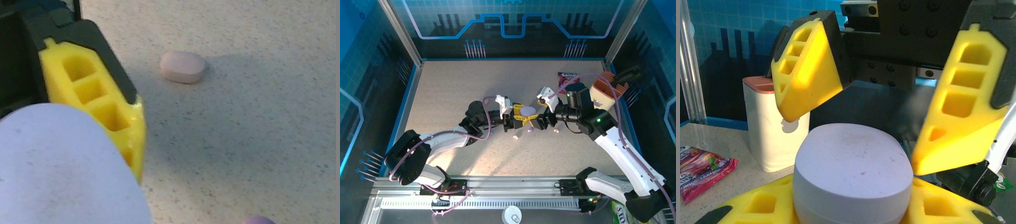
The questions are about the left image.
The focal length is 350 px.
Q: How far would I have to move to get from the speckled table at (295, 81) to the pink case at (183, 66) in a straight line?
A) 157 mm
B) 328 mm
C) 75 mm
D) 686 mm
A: A) 157 mm
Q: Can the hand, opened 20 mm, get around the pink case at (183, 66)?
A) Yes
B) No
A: B) No
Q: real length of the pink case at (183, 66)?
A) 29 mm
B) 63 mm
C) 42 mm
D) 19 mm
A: B) 63 mm
